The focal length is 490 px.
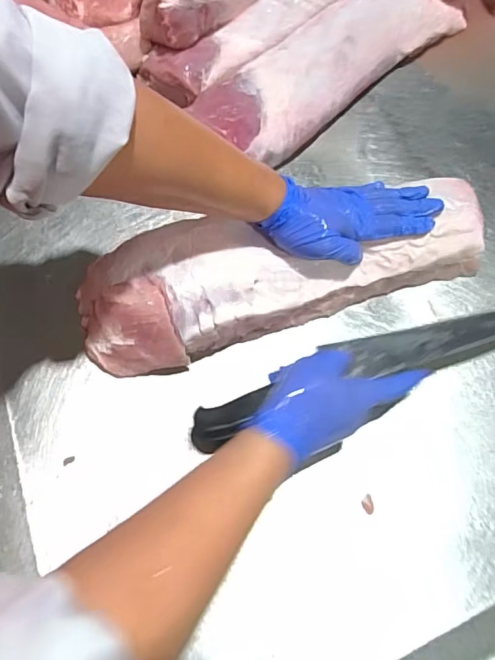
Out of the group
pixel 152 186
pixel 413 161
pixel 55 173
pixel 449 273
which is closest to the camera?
pixel 55 173

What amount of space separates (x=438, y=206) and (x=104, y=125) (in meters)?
0.34

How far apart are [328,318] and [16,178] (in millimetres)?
321

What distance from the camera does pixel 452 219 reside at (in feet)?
1.60

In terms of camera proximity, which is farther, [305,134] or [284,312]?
[305,134]

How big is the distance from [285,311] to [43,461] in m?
0.25

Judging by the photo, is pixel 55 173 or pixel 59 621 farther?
pixel 55 173

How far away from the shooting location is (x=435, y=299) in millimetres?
512

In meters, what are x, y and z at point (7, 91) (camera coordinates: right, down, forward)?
(-0.127, -0.126, 0.250)

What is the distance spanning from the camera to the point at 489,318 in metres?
0.46

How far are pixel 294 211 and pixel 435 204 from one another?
0.518 ft

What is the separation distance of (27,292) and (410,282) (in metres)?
0.40

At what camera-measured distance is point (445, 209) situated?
485mm

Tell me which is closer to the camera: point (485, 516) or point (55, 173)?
point (55, 173)

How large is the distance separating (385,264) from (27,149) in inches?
13.24

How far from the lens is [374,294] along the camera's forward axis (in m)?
0.51

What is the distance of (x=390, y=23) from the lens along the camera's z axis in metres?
0.62

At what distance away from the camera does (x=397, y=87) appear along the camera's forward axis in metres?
0.65

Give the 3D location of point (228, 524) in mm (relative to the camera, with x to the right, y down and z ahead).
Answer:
(-12, 122, 319)

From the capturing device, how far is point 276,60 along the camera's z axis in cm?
57.1

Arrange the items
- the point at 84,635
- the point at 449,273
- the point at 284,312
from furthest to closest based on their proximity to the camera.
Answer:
1. the point at 449,273
2. the point at 284,312
3. the point at 84,635

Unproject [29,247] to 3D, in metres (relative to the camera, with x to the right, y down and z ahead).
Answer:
(-0.231, -0.089, 0.513)

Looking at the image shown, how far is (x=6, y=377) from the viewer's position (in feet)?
1.50
